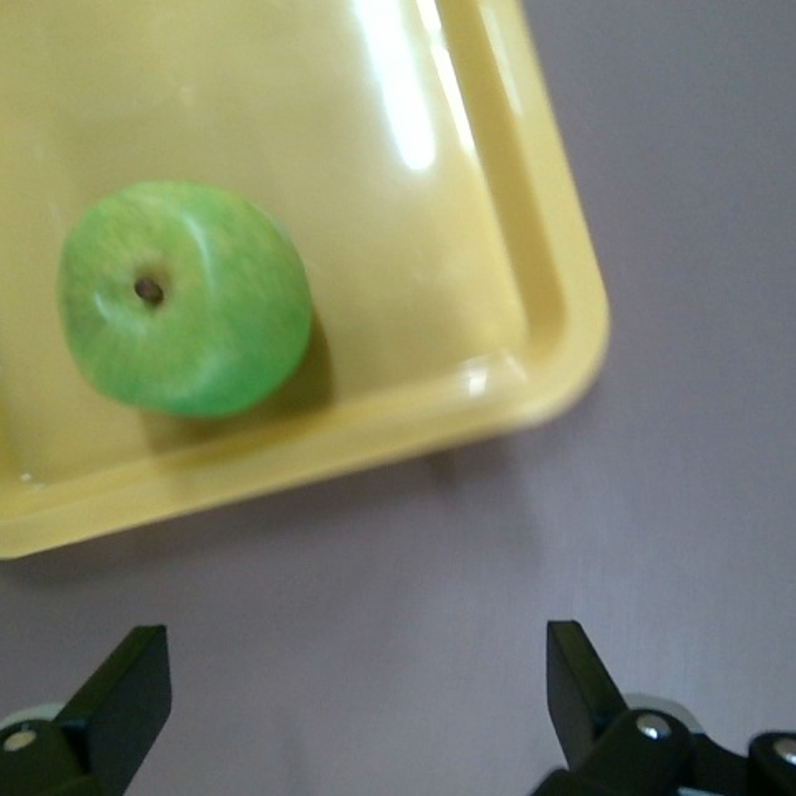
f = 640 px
[request] Suppose the apple and a cup placed at the exact middle of the image trade positions. Which way does the apple travel, left or right?
[reply] right
[request] To move the apple off the picture by the shortest route, should it be slid left or right?
[reply] left
